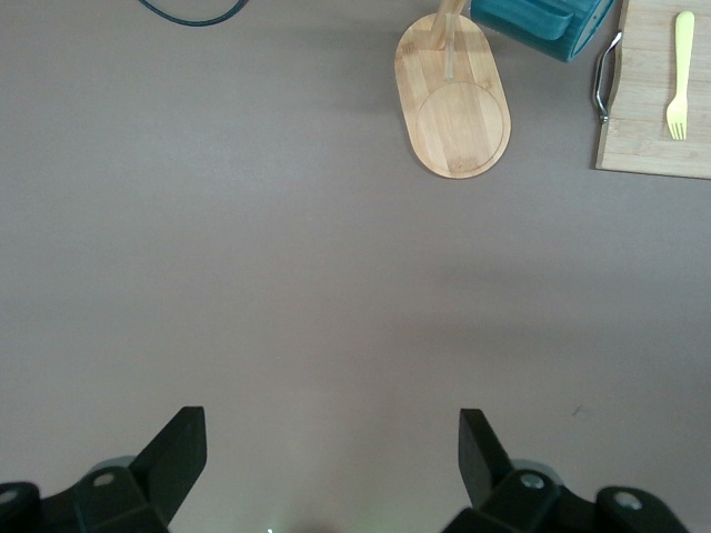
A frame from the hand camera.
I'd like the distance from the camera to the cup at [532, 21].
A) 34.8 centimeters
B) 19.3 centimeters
A)
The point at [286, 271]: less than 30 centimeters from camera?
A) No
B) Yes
A)
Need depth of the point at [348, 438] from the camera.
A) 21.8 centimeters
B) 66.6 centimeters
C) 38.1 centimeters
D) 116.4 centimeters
B)
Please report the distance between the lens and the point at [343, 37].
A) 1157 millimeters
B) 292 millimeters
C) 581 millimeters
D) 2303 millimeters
C)
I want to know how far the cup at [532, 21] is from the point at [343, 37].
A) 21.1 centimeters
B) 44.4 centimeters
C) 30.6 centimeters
C)
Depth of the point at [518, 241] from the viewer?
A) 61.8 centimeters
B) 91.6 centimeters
A)
